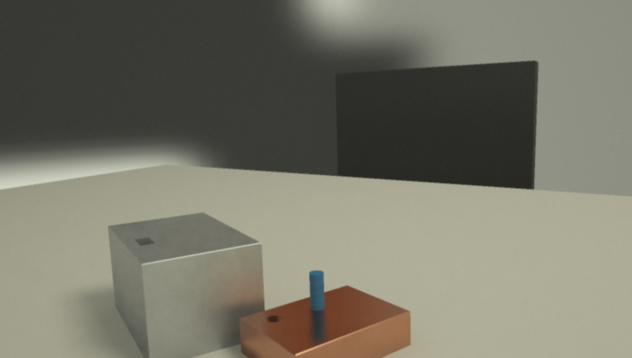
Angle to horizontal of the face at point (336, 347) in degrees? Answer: 90
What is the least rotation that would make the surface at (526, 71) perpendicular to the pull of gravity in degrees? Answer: 90
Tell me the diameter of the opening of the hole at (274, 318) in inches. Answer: 0.4
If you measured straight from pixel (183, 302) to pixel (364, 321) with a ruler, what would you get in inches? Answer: 4.2
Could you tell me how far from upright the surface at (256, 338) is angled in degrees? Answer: 0
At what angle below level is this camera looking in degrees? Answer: 9
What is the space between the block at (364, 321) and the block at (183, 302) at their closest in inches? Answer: 0.3
